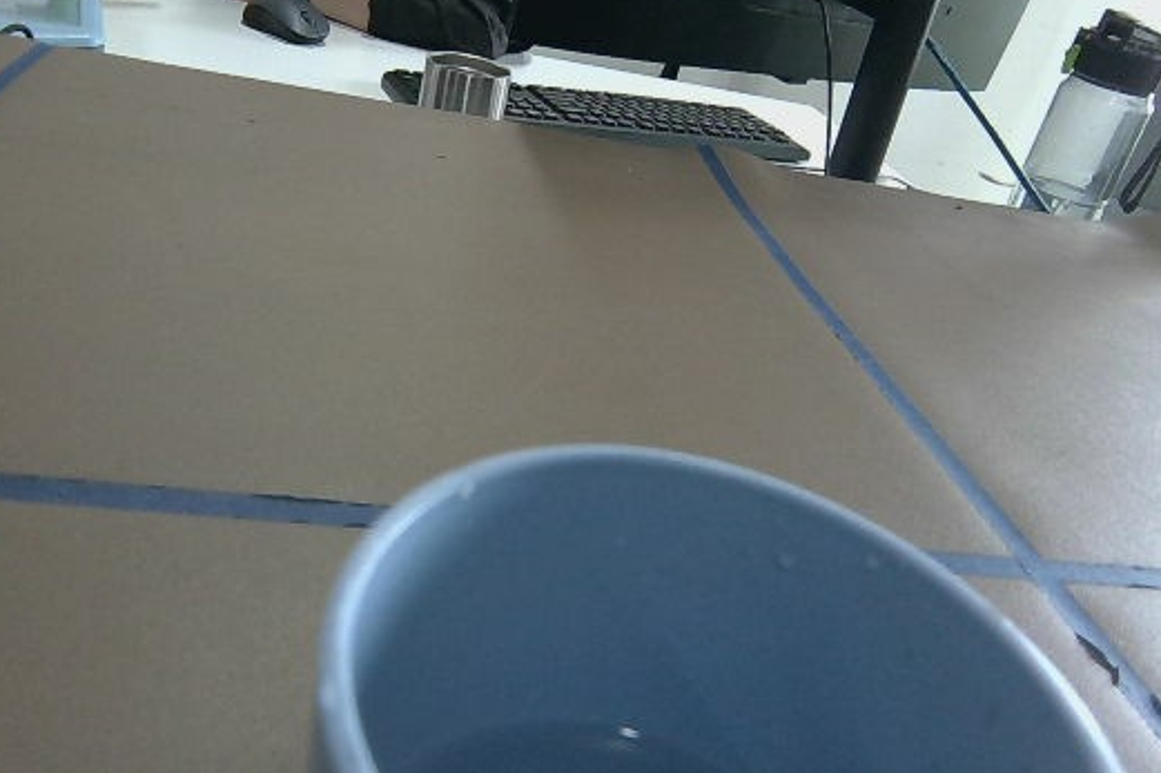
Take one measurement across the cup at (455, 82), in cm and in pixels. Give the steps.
Physical span: about 5.8 cm
Edges: (422, 76), (507, 92)
Span in pixels = sqrt((507 - 422)^2 + (92 - 76)^2) = 86 px
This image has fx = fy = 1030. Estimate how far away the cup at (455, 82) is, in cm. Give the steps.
Depth = focal length * physical span / span in pixels = 1030 * 5.8 / 86 = 69.5 cm
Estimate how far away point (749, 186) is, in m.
0.642
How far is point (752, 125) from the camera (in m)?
1.168
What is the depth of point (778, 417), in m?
0.380
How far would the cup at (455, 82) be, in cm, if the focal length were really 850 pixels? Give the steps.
Depth = focal length * physical span / span in pixels = 850 * 5.8 / 86 = 57.3 cm
